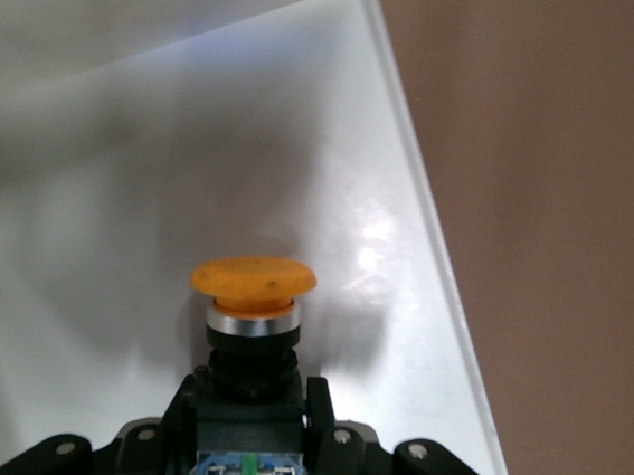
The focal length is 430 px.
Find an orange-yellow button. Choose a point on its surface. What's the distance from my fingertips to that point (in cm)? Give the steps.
Where the fingertips would meet: pixel (258, 402), depth ≈ 16.4 cm
Orange-yellow button: pixel (251, 287), depth ≈ 13.8 cm
Forward = object depth - fingertip depth = 13.8 - 16.4 = -2.6 cm
Right of the fingertips ≈ -0.1 cm
Down from the fingertips ≈ -4.6 cm
Total distance = √(forward² + right² + down²) = √((-2.6)² + (-0.1)² + (-4.6)²) = 5.3 cm
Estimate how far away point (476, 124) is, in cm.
34.5
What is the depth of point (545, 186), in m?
0.35
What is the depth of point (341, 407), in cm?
17.9
